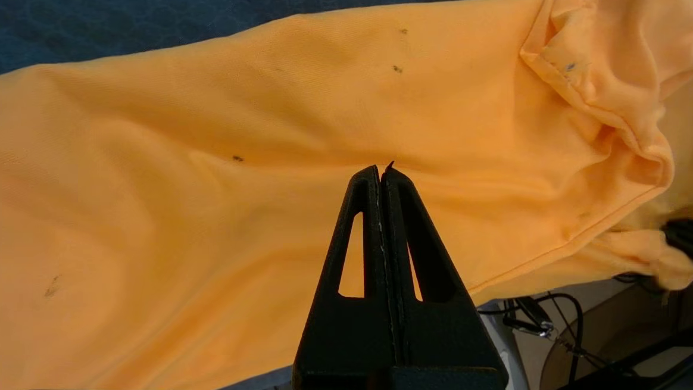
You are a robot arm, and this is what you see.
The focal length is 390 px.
<question>Is the garment at (202, 212) further away from the camera than the surface at (261, 356)? (yes/no)</question>
<answer>no</answer>
<question>Is the separation between the surface at (626, 106) and the camera under 10 inches? (yes/no)</question>
<answer>yes</answer>
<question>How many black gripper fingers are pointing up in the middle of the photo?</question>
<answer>Two</answer>
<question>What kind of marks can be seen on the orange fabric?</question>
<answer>Small dark spots</answer>
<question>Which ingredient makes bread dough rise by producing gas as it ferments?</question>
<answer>Yeast</answer>
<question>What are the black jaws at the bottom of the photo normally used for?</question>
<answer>Gripping objects</answer>
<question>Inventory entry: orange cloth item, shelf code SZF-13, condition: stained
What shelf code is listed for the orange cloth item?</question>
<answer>SZF-13</answer>
